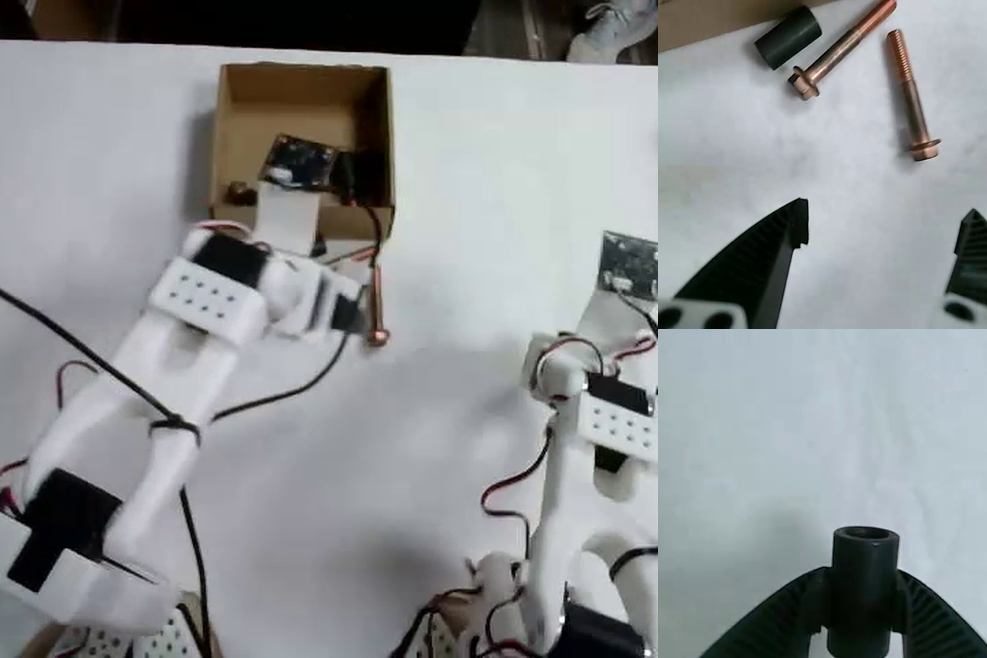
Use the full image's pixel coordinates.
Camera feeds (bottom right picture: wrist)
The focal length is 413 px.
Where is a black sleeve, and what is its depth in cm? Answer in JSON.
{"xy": [864, 590], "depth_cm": 12.4}
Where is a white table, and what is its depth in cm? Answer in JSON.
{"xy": [986, 439], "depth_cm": 18.2}
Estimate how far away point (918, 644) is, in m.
0.099
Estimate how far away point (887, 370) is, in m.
0.186
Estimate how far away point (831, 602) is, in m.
0.129
